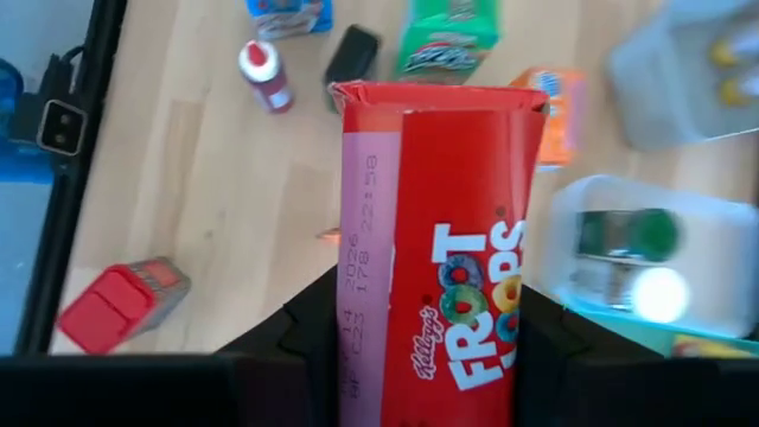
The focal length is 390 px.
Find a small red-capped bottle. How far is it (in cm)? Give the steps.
Pixel: (262, 67)
Endpoints: (252, 84), (284, 68)
Size in the image = √((284 - 252)² + (84 - 68)²) = 36 px
True size ≈ 2.9 cm
Distance from the camera = focal length × true size / size in the image = 390 × 2.9 / 36 = 31.4 cm
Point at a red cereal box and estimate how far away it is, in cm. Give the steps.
Pixel: (441, 141)
Endpoints: (340, 254), (521, 254)
Size in the image = 521 - 340 = 181 px
True size ≈ 3.2 cm
Distance from the camera = focal length × true size / size in the image = 390 × 3.2 / 181 = 6.9 cm
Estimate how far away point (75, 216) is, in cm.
37.6
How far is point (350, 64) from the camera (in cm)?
32.0
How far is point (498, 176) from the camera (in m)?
0.064
